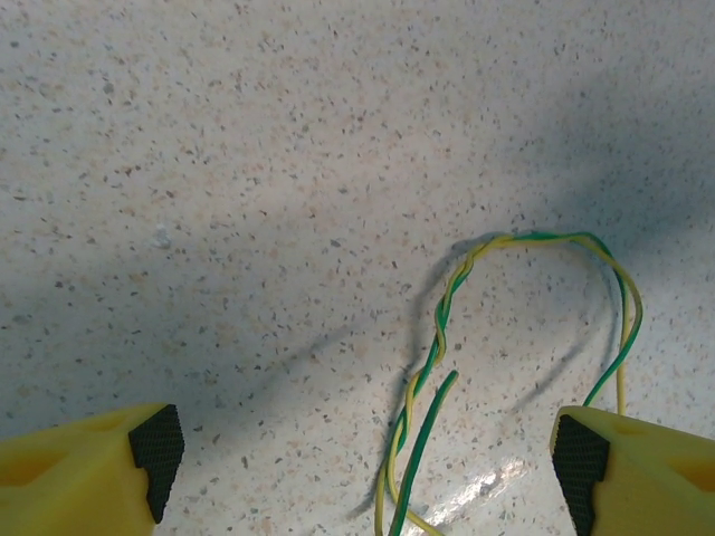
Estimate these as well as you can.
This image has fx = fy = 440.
Input: Report the depth value at the surface at (x=640, y=394).
Output: 0.222 metres or so.
Input: Work out how far the surface at (x=427, y=351) is from the surface at (x=363, y=172).
Output: It comes to 0.089 metres.
Input: Tell me the distance between the camera and the surface at (x=363, y=172).
Output: I'd estimate 0.209 metres.
Input: What is the direct line distance between the surface at (x=56, y=95) and the surface at (x=522, y=354)?
Output: That's roughly 0.235 metres.
Input: Estimate how far from the lens the surface at (x=418, y=433) is.
Output: Close to 0.182 metres.
Input: how much further is the surface at (x=522, y=354) than the surface at (x=402, y=459) from the cam
Output: Something like 0.028 metres.
